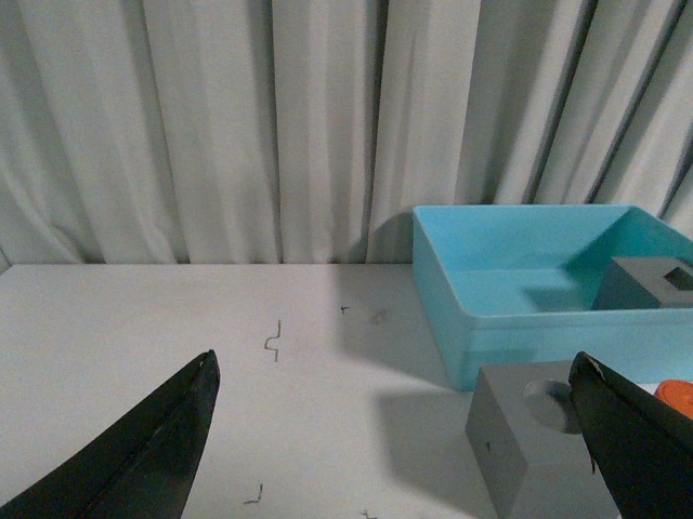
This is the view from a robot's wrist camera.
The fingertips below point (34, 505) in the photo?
No.
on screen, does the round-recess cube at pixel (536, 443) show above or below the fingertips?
The round-recess cube at pixel (536, 443) appears below the fingertips in the picture.
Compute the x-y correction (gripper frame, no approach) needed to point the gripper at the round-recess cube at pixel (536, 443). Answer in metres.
It's 0.117 m to the right and 0.175 m down in the gripper's frame.
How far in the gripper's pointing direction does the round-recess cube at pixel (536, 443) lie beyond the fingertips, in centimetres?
Close to 10.9 cm.
